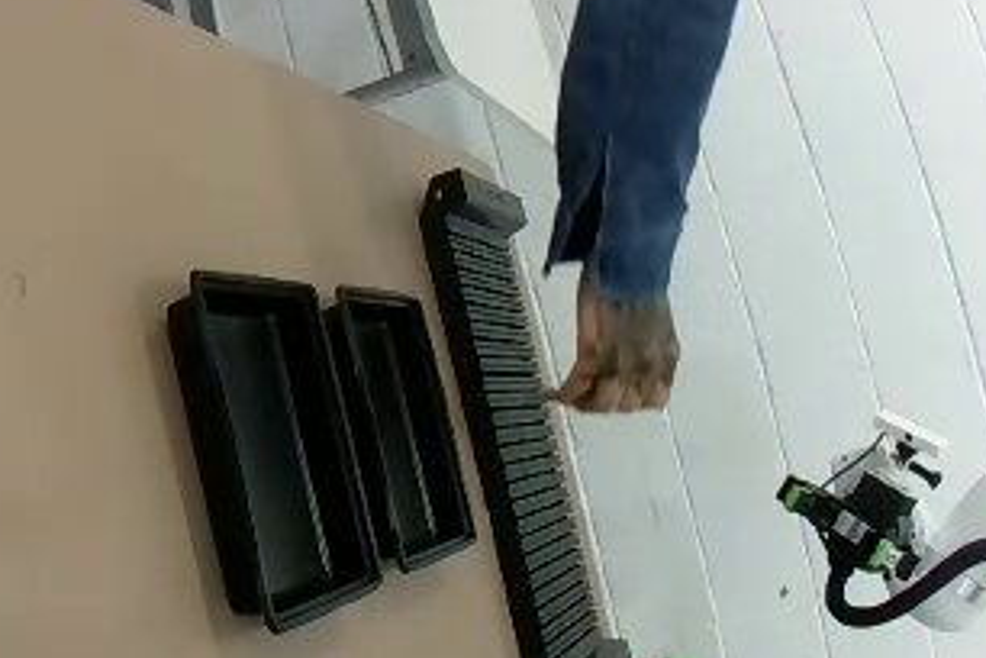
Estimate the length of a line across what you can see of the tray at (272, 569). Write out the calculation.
Actual size ≈ 18.9 cm
Edges: (235, 274), (311, 617)
Size in pixels = √((311 − 235)² + (617 − 274)²) = 351 px
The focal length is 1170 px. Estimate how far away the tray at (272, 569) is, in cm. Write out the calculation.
Depth = focal length × actual size ÷ size in pixels = 1170 × 18.9 ÷ 351 = 63.0 cm
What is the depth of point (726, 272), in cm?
202.0
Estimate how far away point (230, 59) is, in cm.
74.3
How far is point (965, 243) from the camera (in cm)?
182.1
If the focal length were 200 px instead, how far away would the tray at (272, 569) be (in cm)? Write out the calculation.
Depth = focal length × actual size ÷ size in pixels = 200 × 18.9 ÷ 351 = 10.8 cm
